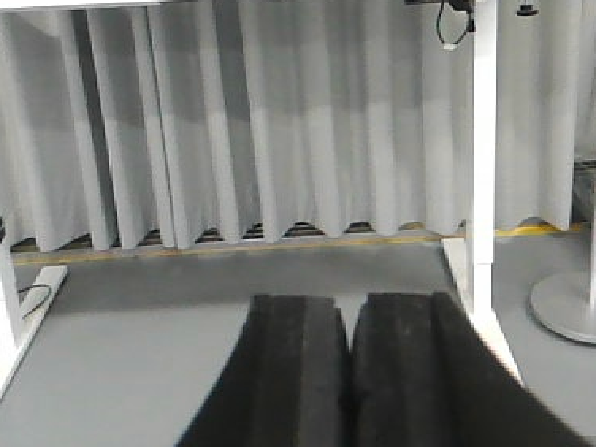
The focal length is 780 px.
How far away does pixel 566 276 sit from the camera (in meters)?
1.902

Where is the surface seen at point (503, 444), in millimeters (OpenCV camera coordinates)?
(20, 22, 79)

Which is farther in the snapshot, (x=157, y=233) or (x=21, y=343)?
(x=157, y=233)

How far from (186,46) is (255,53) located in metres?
0.175

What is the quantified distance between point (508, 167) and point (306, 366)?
2.090 m

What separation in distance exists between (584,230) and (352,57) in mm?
804

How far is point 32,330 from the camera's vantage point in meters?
1.902

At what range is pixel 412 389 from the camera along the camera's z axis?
9.2 cm

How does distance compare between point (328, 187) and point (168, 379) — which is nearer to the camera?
point (168, 379)

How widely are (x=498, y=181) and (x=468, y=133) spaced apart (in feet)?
1.715

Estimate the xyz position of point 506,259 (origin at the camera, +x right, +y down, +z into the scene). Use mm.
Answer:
(546, 94, 2055)

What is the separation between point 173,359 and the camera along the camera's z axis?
5.815ft

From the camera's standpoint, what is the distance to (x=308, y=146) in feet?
6.875

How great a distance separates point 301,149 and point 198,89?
0.318 metres

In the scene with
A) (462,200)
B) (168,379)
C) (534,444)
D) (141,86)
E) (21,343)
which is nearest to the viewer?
(534,444)

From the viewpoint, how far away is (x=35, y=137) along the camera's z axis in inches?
81.89

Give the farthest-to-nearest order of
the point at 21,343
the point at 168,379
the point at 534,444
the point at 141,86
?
the point at 141,86
the point at 21,343
the point at 168,379
the point at 534,444

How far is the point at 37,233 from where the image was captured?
7.249 ft

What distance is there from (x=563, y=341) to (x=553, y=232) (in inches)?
19.84

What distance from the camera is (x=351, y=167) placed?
2137mm

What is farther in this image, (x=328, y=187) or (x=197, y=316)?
(x=328, y=187)

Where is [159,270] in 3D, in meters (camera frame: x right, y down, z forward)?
(-0.363, 0.120, 2.125)

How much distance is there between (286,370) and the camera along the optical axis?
0.094 meters
